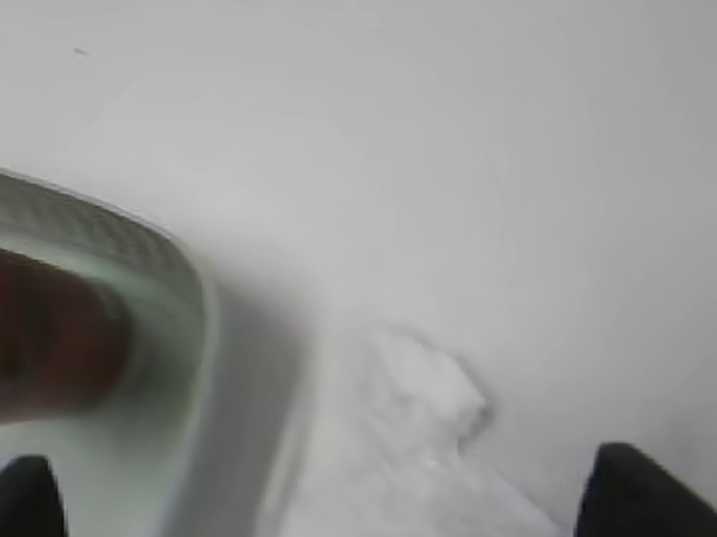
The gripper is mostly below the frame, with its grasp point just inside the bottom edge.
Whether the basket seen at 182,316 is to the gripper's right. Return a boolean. False
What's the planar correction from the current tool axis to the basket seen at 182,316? 4.9 cm to the left and 7.5 cm down
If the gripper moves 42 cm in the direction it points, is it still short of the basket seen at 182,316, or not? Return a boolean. False
